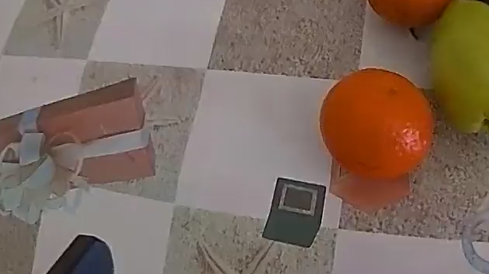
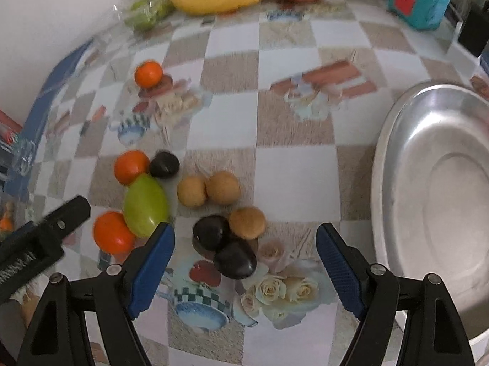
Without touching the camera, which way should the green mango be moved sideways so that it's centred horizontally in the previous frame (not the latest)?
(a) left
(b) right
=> (a)
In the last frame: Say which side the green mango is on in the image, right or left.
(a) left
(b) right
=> (a)
